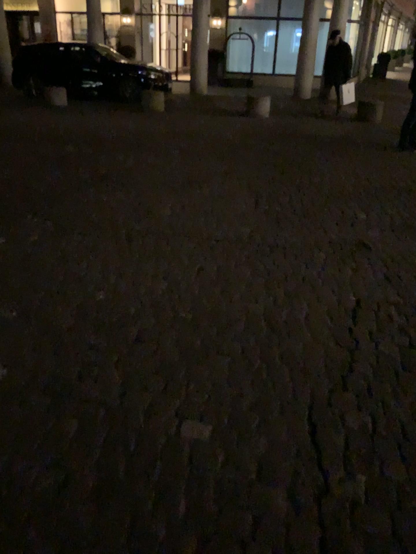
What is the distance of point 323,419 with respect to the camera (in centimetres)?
171

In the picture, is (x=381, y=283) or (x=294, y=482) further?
(x=381, y=283)

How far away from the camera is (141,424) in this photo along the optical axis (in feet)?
5.40

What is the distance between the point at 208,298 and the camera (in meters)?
2.50

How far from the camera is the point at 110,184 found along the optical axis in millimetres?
4496

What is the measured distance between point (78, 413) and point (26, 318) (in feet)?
2.47

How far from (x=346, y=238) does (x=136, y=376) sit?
2.15m

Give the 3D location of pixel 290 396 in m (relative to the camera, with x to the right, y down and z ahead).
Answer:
(0.33, 0.49, 1.82)

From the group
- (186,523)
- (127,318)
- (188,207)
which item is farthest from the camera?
(188,207)

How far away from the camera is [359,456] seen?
1562 millimetres

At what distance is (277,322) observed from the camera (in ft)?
7.57

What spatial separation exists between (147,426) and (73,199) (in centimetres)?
281

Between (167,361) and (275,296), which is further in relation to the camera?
(275,296)

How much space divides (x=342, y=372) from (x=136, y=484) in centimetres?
99

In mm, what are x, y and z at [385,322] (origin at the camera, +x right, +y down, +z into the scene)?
(908, 262, 2361)

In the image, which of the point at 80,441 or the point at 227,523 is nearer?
the point at 227,523

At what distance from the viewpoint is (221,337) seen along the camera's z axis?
2.16 m

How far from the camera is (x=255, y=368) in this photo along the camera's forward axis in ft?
6.45

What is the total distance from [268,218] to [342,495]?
2576 millimetres

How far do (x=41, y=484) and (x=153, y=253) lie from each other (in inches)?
70.6

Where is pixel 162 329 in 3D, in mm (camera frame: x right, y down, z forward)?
(-212, 276, 2211)

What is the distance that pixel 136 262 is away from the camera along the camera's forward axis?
2.88 metres

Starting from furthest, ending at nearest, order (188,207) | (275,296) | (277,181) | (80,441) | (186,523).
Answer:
1. (277,181)
2. (188,207)
3. (275,296)
4. (80,441)
5. (186,523)
